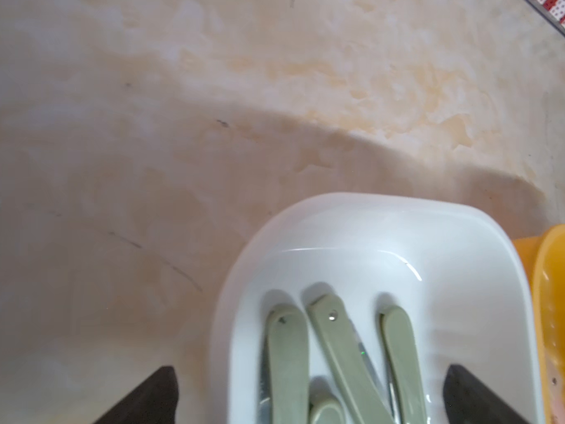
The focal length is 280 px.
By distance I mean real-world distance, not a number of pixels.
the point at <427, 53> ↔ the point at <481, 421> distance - 25 centimeters
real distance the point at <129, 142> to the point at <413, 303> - 19 centimeters
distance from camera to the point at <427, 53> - 23 centimeters
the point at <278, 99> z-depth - 17 centimeters
